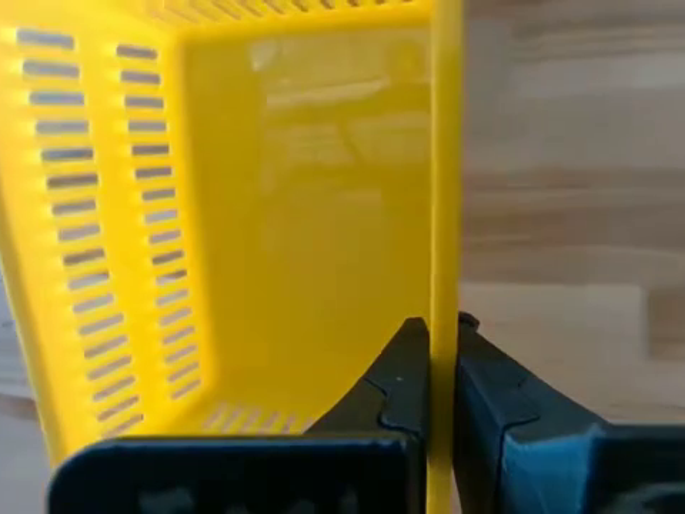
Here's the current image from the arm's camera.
distance between the spot at [647, 186] and the yellow basket near [210, 214] (centimeters):
19.2
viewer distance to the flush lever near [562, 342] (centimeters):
flush lever not found
depth to the spot at [90, 80] (centimeters):
17.0
depth reading for the spot at [280, 224] (centimeters):
20.0
